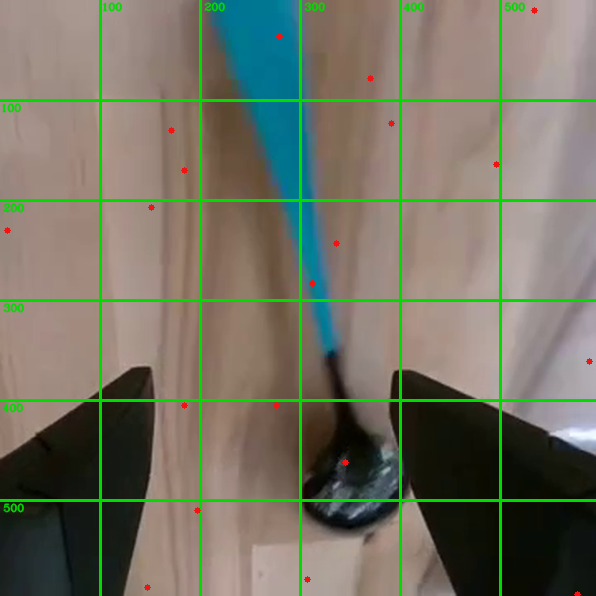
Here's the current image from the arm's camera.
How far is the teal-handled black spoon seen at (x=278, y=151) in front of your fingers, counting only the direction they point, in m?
0.060 metres or so.
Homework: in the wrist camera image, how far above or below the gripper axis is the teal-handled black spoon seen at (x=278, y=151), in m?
Nudge it 0.041 metres up.
